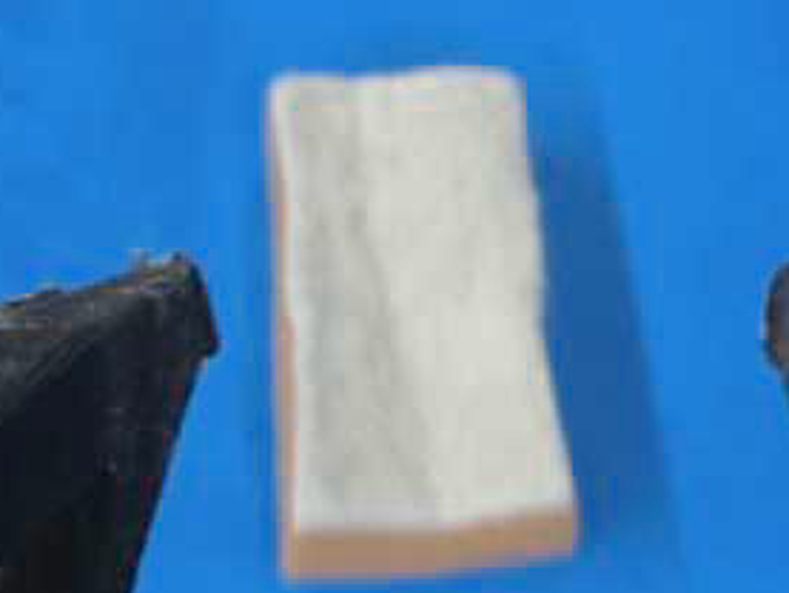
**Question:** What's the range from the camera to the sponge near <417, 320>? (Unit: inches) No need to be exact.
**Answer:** The sponge near <417, 320> sits about 15 in away.

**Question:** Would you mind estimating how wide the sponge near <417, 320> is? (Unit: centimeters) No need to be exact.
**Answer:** 5 cm or so.

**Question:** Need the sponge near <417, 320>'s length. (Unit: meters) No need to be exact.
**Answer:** Looks like 0.11 m.

